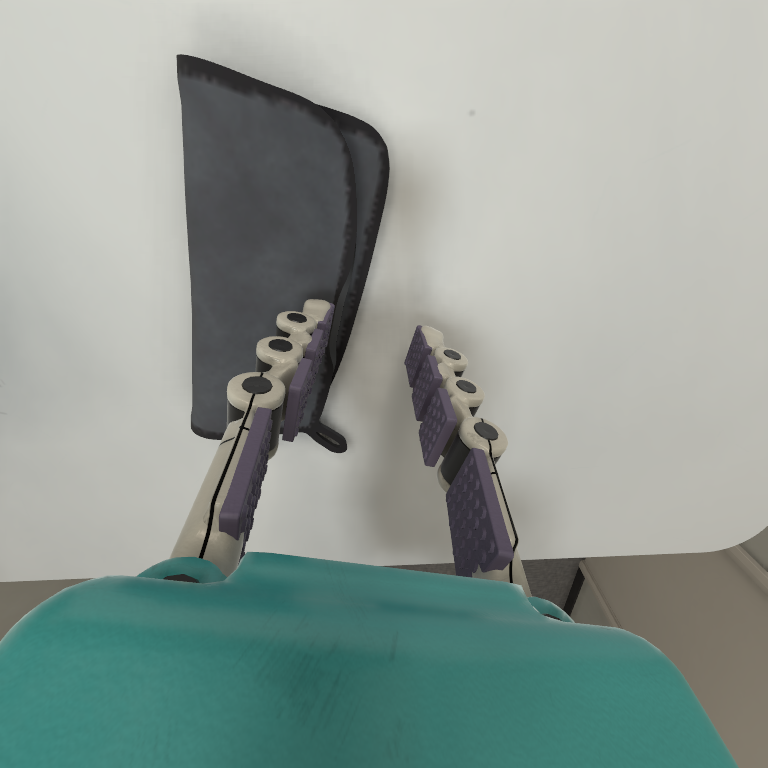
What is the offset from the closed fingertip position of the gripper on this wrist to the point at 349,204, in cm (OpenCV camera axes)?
(-1.0, -7.1, 0.8)

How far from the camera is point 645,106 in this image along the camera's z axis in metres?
0.147

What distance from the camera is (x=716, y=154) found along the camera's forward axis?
0.511 ft

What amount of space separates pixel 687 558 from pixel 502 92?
5.241 ft

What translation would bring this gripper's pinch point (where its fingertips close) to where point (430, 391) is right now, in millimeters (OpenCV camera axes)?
(24, 17, -22)

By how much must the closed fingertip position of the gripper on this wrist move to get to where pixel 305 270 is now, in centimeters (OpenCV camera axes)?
(-3.4, -4.4, 2.0)

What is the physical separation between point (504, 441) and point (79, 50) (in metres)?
0.228

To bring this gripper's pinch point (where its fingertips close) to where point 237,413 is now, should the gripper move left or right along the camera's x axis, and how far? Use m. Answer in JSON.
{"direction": "left", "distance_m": 0.032}

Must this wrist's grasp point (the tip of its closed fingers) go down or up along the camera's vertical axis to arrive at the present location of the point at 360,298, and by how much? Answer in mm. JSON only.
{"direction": "up", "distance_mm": 33}

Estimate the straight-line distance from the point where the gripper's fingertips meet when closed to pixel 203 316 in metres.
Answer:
0.086

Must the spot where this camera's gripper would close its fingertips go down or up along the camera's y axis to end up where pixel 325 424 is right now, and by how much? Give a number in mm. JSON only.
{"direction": "down", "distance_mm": 42}

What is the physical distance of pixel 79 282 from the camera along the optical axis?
0.183 meters

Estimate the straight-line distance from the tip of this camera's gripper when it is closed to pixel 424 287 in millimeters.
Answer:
61

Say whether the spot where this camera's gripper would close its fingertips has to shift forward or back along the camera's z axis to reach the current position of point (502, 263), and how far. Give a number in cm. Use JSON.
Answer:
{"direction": "forward", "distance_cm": 3.0}

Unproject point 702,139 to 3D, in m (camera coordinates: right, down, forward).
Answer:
(0.146, -0.112, 0.153)

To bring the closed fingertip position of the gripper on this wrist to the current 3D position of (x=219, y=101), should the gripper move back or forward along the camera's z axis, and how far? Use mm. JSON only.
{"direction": "back", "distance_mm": 23}

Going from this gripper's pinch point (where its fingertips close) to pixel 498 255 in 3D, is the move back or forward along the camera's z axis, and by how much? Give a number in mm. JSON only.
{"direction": "forward", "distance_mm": 28}

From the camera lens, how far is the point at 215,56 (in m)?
0.139

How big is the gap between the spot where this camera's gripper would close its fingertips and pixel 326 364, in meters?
0.056

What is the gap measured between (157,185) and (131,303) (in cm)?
6.7
